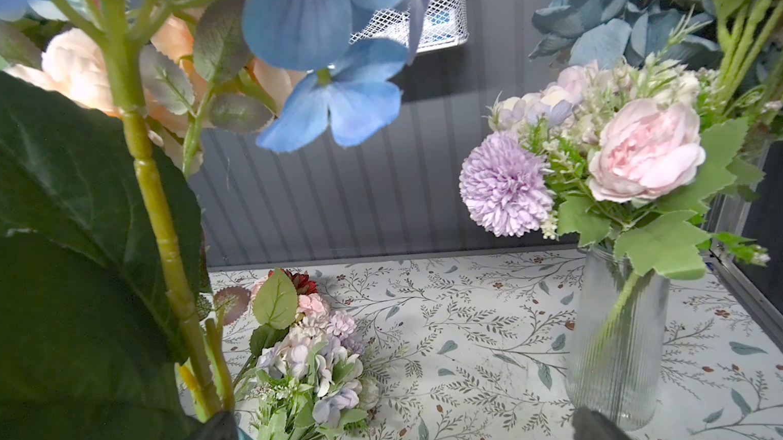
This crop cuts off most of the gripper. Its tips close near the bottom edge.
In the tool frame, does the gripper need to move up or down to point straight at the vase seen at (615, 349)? Down
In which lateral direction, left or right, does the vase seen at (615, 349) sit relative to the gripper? Right
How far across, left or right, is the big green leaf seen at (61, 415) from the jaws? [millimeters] Left by 85 millimeters
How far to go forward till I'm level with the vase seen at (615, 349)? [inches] 6.9 inches
